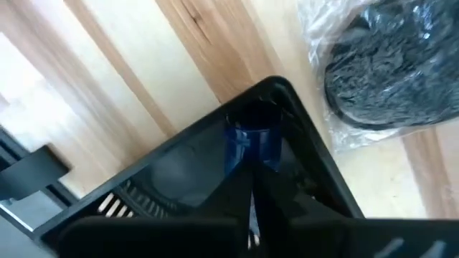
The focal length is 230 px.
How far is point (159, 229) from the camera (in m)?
0.035
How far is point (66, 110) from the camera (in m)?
0.151
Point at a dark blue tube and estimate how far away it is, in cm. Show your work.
Pixel: (252, 128)
Edge pixels: (225, 137), (281, 137)
Apparent size = 281 − 225 = 56 px
Actual size ≈ 2.7 cm
Depth = focal length × actual size ÷ apparent size = 230 × 2.7 ÷ 56 = 11.1 cm
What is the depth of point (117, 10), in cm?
12.4
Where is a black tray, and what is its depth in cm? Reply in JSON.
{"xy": [128, 192], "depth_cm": 17.3}
